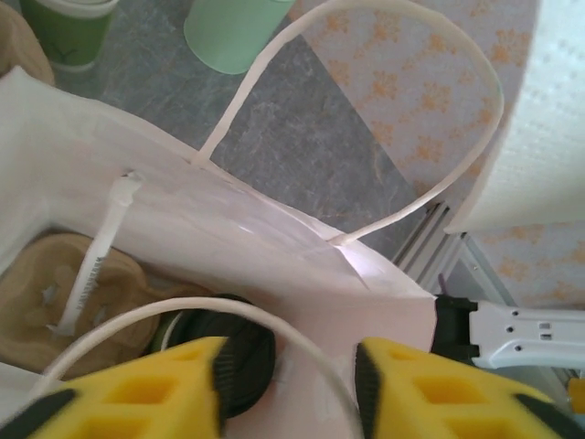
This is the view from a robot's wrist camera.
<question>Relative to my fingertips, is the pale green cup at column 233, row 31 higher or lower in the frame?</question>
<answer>Higher.</answer>
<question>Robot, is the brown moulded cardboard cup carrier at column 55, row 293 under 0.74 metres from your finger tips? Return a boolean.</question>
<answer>True</answer>
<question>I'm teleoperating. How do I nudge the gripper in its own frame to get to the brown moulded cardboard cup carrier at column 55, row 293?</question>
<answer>Left 0.210 metres / down 0.123 metres / forward 0.183 metres.</answer>
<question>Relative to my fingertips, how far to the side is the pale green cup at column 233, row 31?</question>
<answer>Left 0.074 metres.</answer>
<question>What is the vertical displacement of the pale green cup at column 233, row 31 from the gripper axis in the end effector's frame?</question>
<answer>Up 0.089 metres.</answer>
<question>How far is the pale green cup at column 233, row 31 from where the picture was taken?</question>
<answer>About 0.436 metres.</answer>
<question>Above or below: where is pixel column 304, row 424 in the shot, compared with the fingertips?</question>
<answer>Below.</answer>
